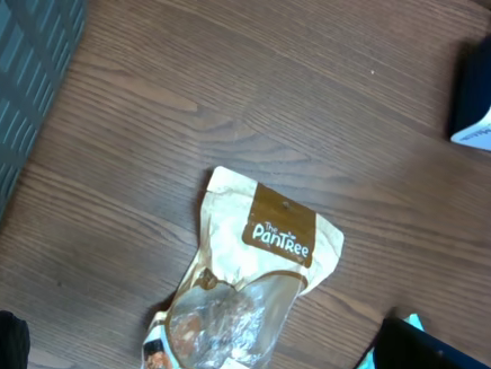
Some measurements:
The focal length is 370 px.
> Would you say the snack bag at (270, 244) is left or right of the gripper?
Going by the photo, right.
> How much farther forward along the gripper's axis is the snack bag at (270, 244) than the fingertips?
Around 0.211 m forward.
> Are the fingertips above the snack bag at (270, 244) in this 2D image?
No.
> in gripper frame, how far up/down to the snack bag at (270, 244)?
It's 0.106 m down.
